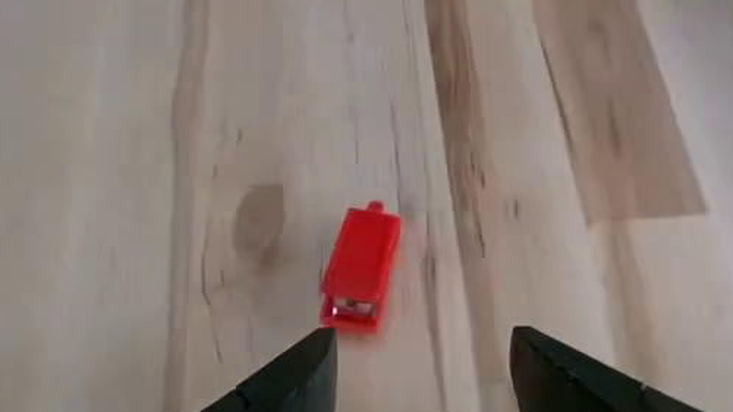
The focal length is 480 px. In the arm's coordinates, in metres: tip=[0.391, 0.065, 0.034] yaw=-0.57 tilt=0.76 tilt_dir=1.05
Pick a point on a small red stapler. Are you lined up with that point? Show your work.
Small red stapler: pixel (359, 271)
Where the gripper would land if it went straight down: (426, 373)
Gap right in the image ~ -0.019 m
Gap up in the image ~ 0.024 m
Image right, in the arm's axes = (cos(yaw), sin(yaw)) = (cos(-0.57), sin(-0.57)) = (0.842, -0.540)
Image up, in the arm's axes = (-sin(yaw), cos(yaw)) = (0.540, 0.842)
Move = gap right * image right + gap up * image up = -0.019 * (0.842, -0.540) + 0.024 * (0.540, 0.842) = (-0.003, 0.030) m
New position = tip + move = (0.391, 0.065) + (-0.003, 0.030) = (0.388, 0.095) m
Length of the move = sqrt((-0.003)**2 + 0.030**2) = 0.030 m
Lined up (within 0.02 m)? 0.030 >= 0.02, so no
